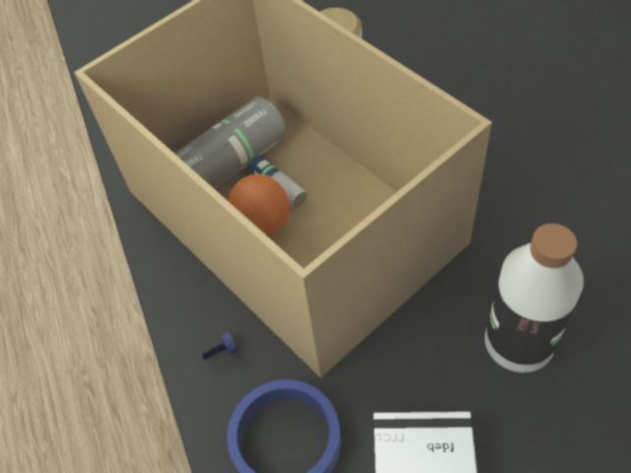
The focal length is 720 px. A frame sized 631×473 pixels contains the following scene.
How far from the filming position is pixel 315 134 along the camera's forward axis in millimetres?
791

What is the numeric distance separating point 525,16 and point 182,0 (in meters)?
0.441

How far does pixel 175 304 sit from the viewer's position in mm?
684

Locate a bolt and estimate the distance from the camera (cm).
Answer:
(221, 347), 64.2 cm

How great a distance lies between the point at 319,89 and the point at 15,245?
40.58 inches

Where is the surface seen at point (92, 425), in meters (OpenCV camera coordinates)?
(-0.398, 0.336, 1.278)

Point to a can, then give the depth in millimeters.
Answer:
(235, 141), 728 millimeters

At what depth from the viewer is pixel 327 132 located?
77.3 cm

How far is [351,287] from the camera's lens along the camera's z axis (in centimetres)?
55.9

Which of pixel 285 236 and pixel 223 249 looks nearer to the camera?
pixel 223 249

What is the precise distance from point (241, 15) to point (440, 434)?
1.459 feet

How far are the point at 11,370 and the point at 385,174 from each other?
3.113 ft

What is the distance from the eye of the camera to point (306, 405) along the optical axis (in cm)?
61.7

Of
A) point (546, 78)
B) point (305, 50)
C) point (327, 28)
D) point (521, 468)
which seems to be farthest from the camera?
point (546, 78)

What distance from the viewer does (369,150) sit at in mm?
727

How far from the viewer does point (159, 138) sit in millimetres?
743

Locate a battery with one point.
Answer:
[287, 183]

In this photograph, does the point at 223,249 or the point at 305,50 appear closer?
the point at 223,249

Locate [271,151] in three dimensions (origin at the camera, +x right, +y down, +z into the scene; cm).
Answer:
(-4.8, -9.3, 78.2)

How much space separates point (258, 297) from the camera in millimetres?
621
